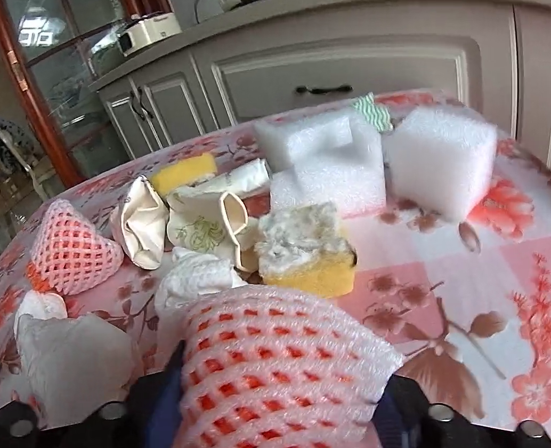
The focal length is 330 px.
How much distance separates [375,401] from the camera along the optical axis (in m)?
0.09

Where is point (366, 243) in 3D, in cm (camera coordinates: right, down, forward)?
(6.1, 1.2, 21.4)

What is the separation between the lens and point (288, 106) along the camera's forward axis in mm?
699

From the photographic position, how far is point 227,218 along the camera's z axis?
20.7cm

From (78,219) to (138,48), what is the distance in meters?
1.30

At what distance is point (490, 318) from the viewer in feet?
0.47

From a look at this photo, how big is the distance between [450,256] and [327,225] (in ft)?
0.27

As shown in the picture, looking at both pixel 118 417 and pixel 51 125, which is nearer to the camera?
pixel 118 417

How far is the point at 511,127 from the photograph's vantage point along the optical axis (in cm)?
40.8

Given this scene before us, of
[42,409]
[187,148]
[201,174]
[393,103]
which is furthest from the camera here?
[187,148]

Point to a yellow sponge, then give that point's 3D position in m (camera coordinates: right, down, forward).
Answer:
[306, 256], at (0.017, 0.017, 0.177)

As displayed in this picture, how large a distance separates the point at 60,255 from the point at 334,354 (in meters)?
0.22

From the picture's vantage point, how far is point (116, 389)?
12.3cm

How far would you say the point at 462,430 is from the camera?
0.06m

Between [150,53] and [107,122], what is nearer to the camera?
[150,53]

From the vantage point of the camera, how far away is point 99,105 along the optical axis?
1.47 m

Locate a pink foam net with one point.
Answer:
(280,368)

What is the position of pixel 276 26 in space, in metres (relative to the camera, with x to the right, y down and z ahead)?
(0.001, -0.395, 0.570)

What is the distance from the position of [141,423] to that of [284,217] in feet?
0.51
